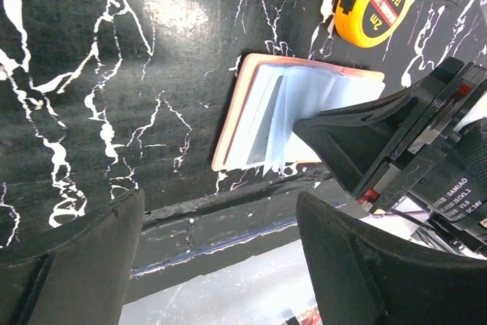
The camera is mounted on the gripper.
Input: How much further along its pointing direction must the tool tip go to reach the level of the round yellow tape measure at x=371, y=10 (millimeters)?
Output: About 135mm, forward only.
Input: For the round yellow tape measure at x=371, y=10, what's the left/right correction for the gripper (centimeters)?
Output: 10.7cm right, more or less.
